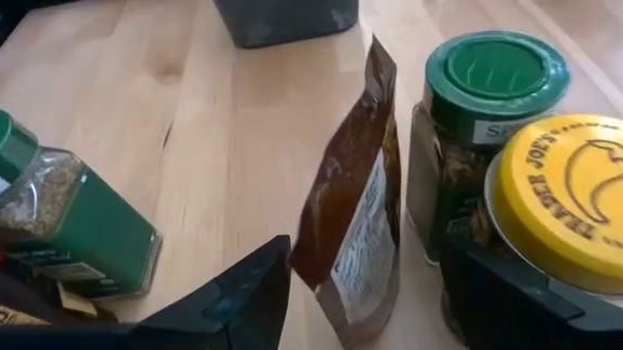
To line up with the gripper, the green-lidded jar at (63, 224) must be moved to the right in this image.
Toward the yellow-lidded jar at (580, 198), the green-lidded jar at (63, 224) needs a camera-frame move of 16.9 cm right, 1.1 cm up and 6.4 cm back.
